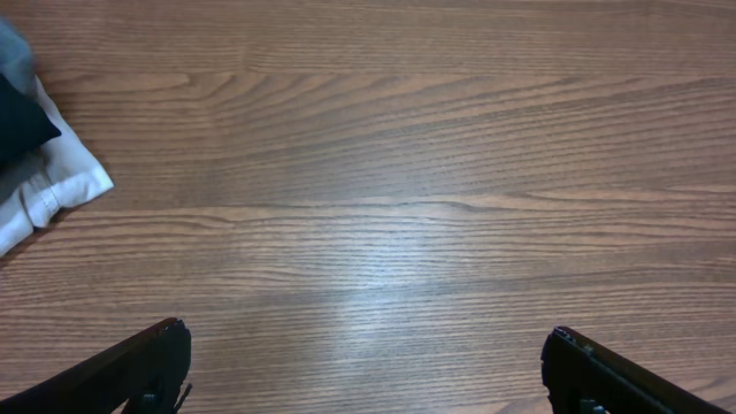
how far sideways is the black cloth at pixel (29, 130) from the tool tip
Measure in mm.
left by 192 mm
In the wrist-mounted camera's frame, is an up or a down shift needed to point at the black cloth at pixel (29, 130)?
up
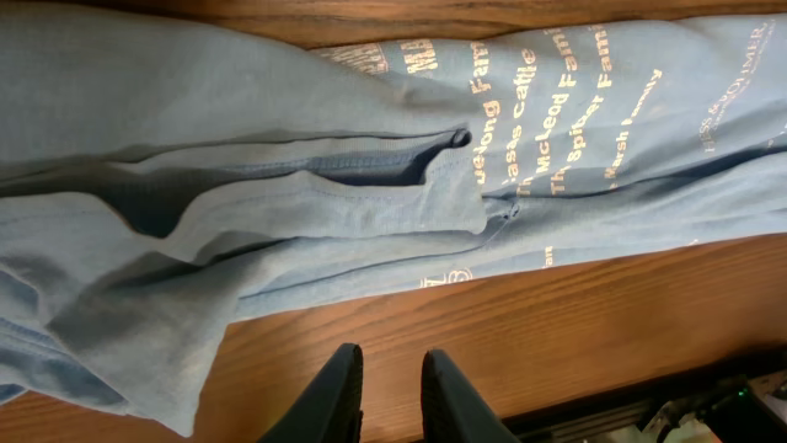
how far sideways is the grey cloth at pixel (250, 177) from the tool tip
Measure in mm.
left by 60 mm
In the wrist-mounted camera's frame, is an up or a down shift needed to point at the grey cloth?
up
